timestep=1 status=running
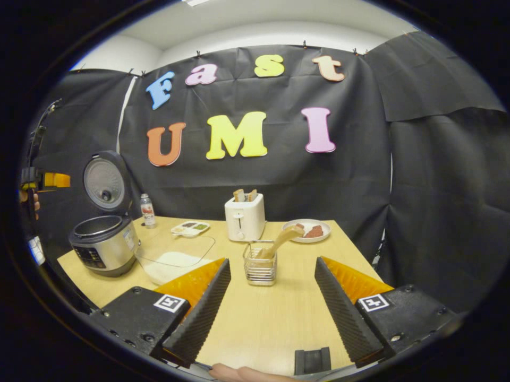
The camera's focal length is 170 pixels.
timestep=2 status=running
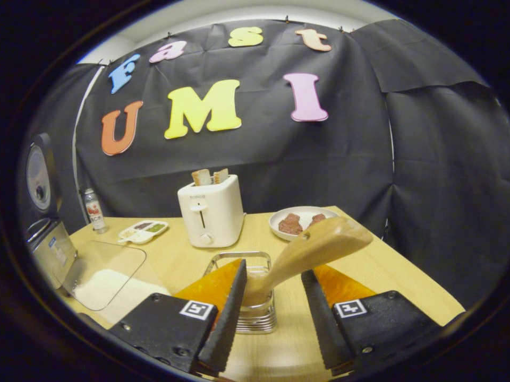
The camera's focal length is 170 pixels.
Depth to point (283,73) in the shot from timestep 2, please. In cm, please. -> 61.7 centimetres
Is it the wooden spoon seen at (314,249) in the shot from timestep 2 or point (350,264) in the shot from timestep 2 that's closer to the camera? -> the wooden spoon seen at (314,249) in the shot from timestep 2
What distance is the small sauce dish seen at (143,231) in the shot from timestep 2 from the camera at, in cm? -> 47.8 centimetres
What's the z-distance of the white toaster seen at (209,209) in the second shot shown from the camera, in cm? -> 37.0 centimetres
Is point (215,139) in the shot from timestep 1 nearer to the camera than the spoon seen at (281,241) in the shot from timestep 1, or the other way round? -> the spoon seen at (281,241) in the shot from timestep 1
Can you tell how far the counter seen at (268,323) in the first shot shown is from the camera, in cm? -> 23.1 centimetres
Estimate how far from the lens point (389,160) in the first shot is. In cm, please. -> 76.0 centimetres
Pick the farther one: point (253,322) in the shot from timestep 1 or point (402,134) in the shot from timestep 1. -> point (402,134) in the shot from timestep 1
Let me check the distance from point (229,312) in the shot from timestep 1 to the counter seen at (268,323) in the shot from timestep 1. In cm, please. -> 8.8 centimetres
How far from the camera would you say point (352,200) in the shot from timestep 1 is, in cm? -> 85.5 centimetres
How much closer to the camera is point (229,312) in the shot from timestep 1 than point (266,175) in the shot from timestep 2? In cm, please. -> 43.2 centimetres
